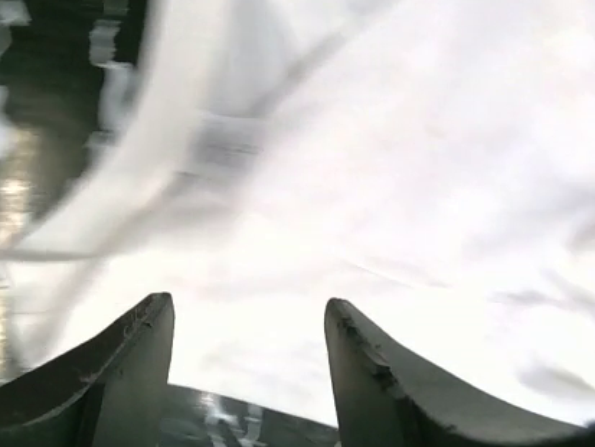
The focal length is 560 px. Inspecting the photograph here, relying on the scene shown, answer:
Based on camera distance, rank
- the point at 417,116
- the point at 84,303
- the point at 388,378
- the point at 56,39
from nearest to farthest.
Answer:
1. the point at 388,378
2. the point at 56,39
3. the point at 84,303
4. the point at 417,116

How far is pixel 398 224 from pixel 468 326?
0.069 meters

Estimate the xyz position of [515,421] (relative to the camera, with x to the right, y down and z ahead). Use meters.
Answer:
(0.028, 0.025, 0.073)

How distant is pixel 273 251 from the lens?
0.844 feet

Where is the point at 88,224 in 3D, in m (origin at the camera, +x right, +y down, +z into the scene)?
(-0.090, 0.000, 0.235)

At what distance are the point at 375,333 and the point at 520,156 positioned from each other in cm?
19.2

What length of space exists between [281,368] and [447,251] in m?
0.098

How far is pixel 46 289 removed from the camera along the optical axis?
0.236 m

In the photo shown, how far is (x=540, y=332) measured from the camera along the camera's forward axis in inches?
11.85

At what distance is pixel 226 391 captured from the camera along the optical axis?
0.266m

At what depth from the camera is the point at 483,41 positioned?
0.263 m

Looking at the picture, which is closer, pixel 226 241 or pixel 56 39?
pixel 56 39

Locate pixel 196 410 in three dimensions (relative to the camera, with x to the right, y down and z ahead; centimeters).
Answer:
(-4.9, 9.0, 26.5)

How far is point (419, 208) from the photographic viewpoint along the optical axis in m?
0.270

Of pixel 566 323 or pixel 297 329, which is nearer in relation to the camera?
pixel 297 329

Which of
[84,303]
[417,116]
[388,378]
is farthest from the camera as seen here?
[417,116]

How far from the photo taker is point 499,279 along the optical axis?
28.8cm

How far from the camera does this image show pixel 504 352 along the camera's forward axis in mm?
299

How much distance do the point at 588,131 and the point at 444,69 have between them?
3.27 inches

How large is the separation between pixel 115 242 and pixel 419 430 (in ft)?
0.634

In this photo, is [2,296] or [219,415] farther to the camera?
[219,415]

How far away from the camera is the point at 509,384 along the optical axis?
0.997 ft

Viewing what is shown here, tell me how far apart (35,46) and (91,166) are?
0.051 meters
